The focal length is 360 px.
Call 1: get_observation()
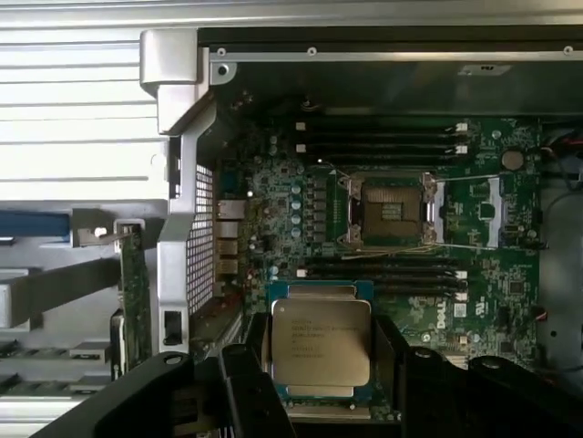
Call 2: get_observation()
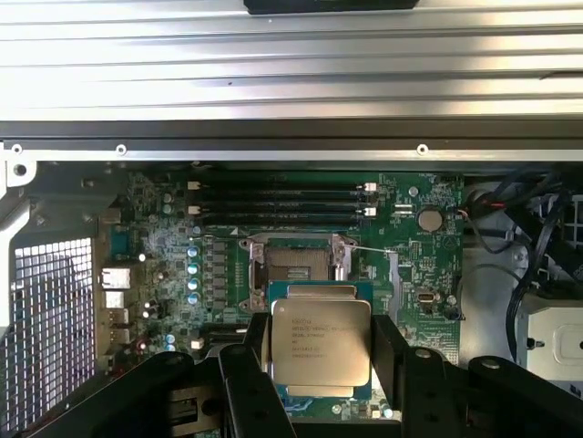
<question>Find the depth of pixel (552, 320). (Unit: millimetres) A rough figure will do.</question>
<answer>231</answer>
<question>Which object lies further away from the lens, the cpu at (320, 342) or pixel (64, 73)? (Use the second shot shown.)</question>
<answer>pixel (64, 73)</answer>
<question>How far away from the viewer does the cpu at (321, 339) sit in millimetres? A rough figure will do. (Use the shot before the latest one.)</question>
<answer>135</answer>
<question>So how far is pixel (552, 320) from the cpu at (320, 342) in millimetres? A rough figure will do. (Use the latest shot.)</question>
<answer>185</answer>
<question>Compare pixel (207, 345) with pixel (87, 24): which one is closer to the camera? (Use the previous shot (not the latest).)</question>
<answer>pixel (207, 345)</answer>
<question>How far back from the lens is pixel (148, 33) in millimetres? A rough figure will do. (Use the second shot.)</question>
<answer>336</answer>
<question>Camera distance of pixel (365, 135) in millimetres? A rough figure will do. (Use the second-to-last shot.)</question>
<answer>345</answer>
